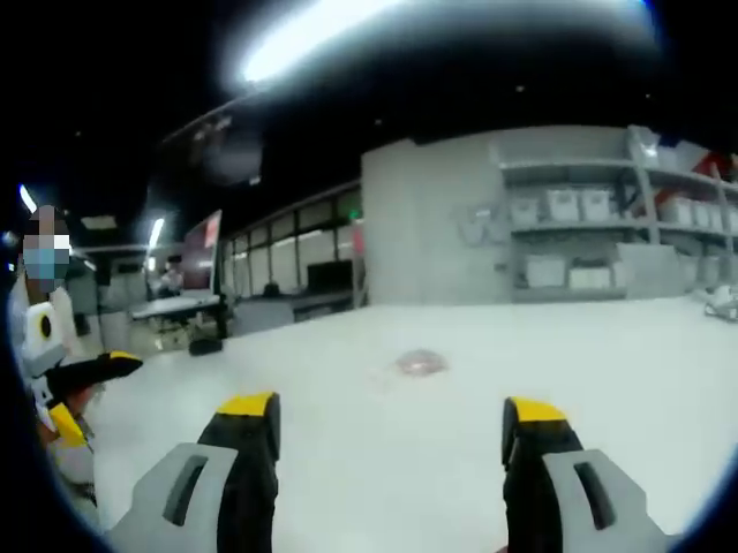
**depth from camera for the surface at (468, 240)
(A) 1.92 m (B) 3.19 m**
(B) 3.19 m

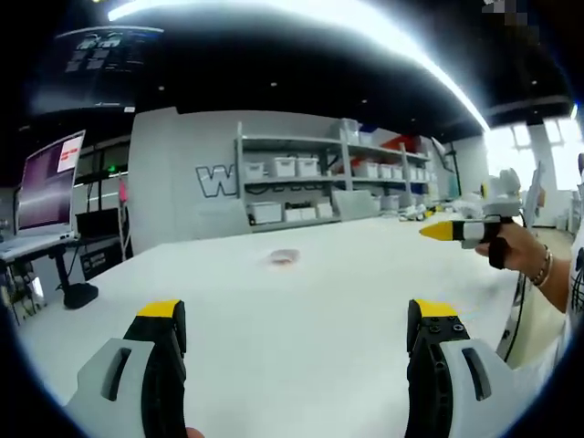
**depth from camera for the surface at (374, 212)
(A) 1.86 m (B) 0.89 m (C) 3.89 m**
(A) 1.86 m

